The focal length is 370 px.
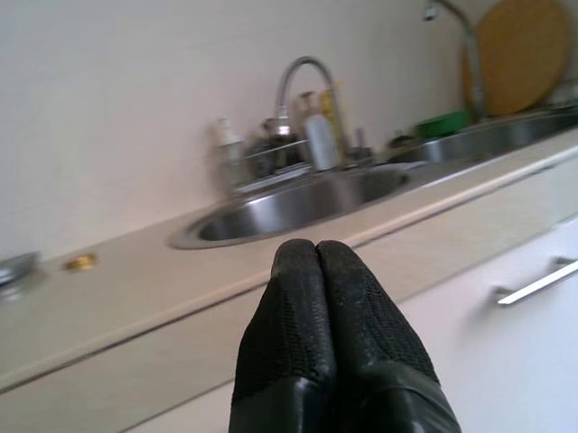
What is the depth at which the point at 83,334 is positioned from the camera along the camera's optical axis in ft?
0.96

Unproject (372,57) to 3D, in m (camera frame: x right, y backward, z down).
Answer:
(0.208, -0.939, -0.408)

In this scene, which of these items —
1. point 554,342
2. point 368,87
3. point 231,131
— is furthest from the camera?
point 368,87

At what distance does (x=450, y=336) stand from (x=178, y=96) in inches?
28.14

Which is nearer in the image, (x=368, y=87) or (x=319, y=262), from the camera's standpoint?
(x=319, y=262)

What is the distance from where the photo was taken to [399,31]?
95.5 centimetres

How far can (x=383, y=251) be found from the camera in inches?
13.50

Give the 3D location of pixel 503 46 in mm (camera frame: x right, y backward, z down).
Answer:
(535, -921, -429)

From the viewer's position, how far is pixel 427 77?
3.286ft

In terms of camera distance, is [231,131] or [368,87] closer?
[231,131]

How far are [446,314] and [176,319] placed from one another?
272 millimetres

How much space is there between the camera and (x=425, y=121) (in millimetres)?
994

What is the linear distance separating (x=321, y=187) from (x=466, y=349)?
465 mm

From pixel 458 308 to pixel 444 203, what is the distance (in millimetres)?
118

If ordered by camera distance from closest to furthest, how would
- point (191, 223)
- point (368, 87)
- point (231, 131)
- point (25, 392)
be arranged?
point (25, 392) → point (191, 223) → point (231, 131) → point (368, 87)

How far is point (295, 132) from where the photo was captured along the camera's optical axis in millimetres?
898

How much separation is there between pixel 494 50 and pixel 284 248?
1.09 meters

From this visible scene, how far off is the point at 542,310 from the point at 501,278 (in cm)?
8.6

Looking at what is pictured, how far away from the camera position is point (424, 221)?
354 mm

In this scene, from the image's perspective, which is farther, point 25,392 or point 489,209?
point 489,209

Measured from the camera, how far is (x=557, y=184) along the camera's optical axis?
40.8 cm

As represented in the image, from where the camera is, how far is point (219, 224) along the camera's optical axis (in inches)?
27.95

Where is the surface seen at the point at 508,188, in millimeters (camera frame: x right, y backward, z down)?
(227, -384, -29)
